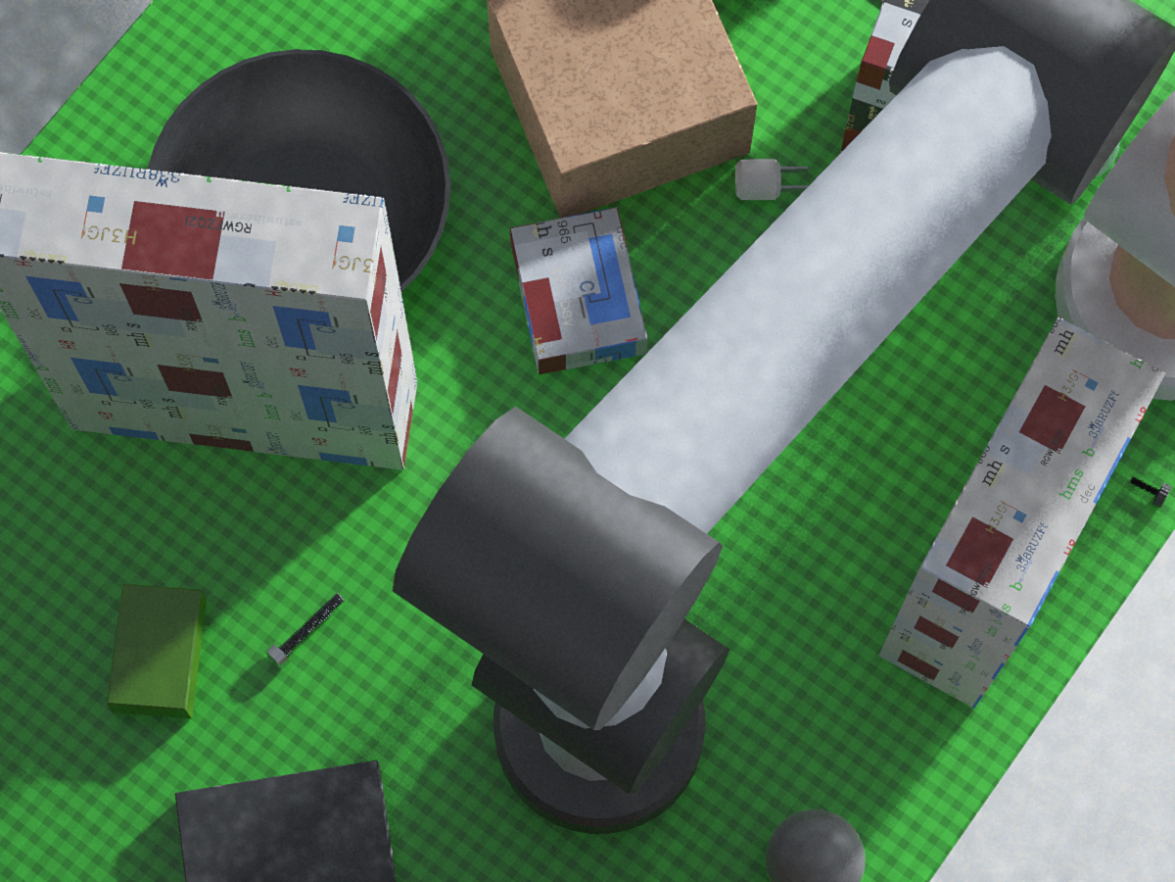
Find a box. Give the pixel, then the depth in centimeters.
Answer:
(578,291), 165.1 centimeters

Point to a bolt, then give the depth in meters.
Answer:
(303, 632), 1.607 meters

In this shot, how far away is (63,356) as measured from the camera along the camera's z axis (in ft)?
4.97

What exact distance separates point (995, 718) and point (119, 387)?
0.54m

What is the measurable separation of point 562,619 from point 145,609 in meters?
0.57

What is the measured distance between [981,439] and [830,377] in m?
0.51

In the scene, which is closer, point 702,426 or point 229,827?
point 702,426

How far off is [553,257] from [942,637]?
0.34 m

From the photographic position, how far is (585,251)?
5.442 feet

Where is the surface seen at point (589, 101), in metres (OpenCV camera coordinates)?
(0.001, -0.204, 1.637)

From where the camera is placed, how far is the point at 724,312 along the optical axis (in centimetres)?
115.4

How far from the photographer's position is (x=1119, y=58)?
1.22 metres

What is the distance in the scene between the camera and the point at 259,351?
4.796 feet

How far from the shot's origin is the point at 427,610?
3.654ft

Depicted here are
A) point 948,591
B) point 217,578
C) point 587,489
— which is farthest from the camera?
point 217,578

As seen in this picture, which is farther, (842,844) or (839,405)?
(839,405)

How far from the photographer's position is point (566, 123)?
1.63 meters

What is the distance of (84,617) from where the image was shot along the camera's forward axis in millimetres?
1619

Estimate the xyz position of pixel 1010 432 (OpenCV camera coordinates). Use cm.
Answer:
(22.3, -0.4, 143.6)
